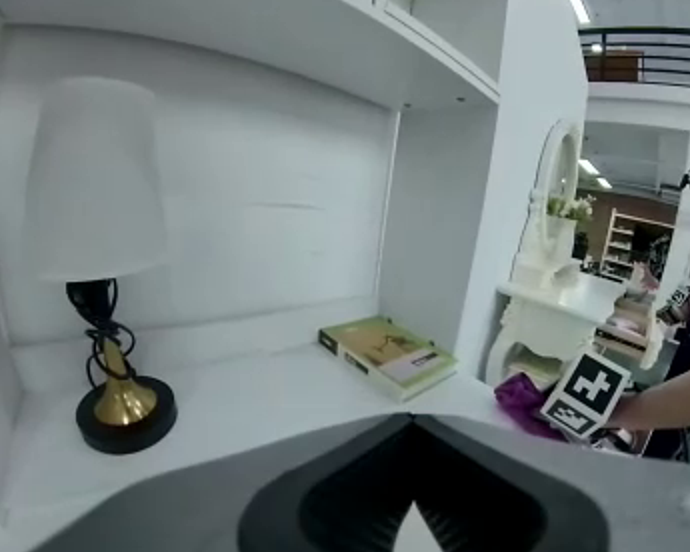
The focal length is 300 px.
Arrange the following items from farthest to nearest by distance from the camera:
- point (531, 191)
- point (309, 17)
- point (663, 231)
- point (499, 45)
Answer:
point (663, 231) > point (531, 191) > point (499, 45) > point (309, 17)

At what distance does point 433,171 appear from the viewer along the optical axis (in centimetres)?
53.9

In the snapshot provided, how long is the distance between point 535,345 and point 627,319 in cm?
46.5

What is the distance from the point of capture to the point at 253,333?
54.5cm

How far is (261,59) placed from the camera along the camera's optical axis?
402mm

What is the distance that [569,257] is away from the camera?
1325mm

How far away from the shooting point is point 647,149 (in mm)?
2657

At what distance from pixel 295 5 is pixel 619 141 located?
15.770 feet

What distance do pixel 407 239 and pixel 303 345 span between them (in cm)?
30.3

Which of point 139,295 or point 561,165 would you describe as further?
point 561,165

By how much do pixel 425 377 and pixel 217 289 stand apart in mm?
376

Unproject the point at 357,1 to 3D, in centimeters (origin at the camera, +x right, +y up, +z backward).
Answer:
(-0.1, 27.2, -23.7)

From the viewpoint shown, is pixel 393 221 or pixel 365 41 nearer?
pixel 365 41

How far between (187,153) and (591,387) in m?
0.60

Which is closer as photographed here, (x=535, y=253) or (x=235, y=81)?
(x=235, y=81)

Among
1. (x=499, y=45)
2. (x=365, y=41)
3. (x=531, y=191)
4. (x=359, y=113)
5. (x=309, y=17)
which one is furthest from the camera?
(x=531, y=191)

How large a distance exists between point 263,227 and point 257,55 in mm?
272

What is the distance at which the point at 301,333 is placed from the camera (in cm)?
60.4

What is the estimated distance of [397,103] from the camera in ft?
1.75

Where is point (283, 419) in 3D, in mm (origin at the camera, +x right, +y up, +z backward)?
(-90, -196, -403)

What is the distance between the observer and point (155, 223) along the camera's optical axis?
11.13 inches

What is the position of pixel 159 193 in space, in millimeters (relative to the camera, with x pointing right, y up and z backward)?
(-194, 82, -292)

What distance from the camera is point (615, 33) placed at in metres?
2.10
